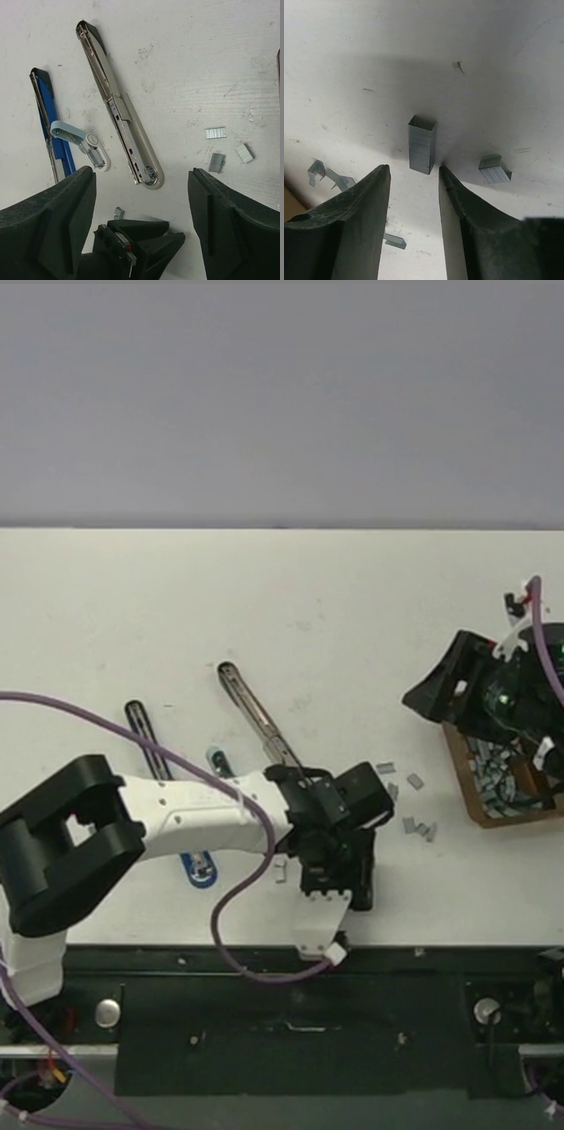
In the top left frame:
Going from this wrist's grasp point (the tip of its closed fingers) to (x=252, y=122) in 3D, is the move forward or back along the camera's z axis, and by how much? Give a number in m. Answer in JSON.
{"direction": "forward", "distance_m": 0.140}

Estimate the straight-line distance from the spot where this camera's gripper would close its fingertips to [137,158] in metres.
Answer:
0.205

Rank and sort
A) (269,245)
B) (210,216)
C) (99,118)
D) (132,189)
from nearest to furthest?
1. (269,245)
2. (210,216)
3. (132,189)
4. (99,118)

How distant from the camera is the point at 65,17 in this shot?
1.538ft

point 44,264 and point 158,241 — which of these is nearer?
point 44,264

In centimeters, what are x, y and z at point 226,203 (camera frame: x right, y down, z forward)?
(3.0, 2.2, 8.8)

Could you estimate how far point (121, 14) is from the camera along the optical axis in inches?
15.49

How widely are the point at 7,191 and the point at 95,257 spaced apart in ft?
1.410

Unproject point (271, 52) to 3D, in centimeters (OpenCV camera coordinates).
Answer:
(14.6, -9.7, 27.4)

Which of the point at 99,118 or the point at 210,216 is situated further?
the point at 99,118

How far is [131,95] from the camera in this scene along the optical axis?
389 mm

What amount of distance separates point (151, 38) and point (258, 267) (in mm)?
352

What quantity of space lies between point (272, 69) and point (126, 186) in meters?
0.259

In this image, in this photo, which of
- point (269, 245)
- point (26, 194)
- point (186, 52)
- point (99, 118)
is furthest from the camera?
point (26, 194)

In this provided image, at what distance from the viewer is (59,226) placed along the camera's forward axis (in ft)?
0.289

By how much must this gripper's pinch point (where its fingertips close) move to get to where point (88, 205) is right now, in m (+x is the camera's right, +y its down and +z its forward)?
(-0.027, 0.015, -0.019)

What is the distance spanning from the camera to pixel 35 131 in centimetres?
53.6

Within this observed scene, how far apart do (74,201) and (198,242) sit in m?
0.276

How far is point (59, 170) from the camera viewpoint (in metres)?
0.456

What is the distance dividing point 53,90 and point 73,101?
6.4 cm

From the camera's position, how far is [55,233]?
3.30 inches

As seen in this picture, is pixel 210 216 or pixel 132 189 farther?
pixel 132 189

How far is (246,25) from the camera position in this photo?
0.288m

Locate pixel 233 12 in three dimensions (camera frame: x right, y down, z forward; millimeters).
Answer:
(111, -152, 297)

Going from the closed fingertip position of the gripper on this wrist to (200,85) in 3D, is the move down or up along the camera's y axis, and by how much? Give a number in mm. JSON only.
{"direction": "up", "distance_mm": 87}

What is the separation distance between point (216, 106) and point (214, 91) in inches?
0.73

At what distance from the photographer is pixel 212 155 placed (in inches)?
12.59
